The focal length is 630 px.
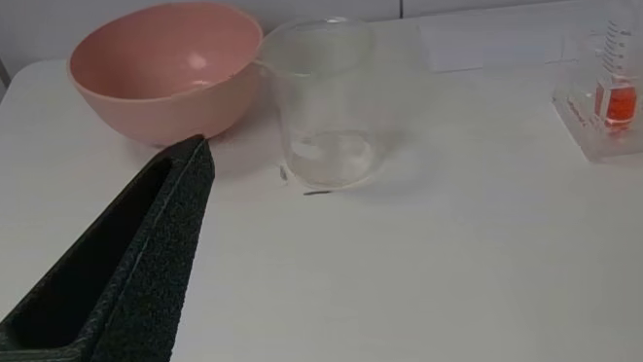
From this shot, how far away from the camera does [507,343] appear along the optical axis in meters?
0.363

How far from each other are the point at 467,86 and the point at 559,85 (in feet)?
0.265

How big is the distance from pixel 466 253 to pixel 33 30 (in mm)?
481

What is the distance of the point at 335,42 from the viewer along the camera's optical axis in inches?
18.61

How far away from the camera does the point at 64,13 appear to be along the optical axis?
2.090 feet

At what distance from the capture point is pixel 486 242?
1.370ft

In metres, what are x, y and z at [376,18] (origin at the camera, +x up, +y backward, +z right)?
(0.173, -0.665, 0.061)

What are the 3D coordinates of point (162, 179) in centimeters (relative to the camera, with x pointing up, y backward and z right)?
(0.0, -10.8, -2.5)

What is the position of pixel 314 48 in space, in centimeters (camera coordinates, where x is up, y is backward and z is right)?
(9.9, -47.4, -0.3)

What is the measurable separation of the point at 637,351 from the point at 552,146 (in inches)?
7.07

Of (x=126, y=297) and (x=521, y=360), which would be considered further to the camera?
(x=521, y=360)

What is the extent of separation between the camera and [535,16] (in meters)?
0.598

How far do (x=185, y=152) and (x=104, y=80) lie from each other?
1.455 feet

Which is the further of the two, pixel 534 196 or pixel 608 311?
pixel 534 196

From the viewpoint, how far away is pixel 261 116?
0.545 meters

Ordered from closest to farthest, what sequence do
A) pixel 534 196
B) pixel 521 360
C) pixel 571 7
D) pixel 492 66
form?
pixel 521 360
pixel 534 196
pixel 492 66
pixel 571 7

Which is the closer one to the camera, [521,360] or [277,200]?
[521,360]

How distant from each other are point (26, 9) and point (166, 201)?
1.997 ft

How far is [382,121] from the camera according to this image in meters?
0.518

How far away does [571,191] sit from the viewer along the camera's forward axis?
43.9 cm

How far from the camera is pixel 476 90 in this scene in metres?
0.530

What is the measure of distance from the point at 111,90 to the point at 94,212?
0.104m

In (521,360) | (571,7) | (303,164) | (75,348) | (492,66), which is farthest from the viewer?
(571,7)
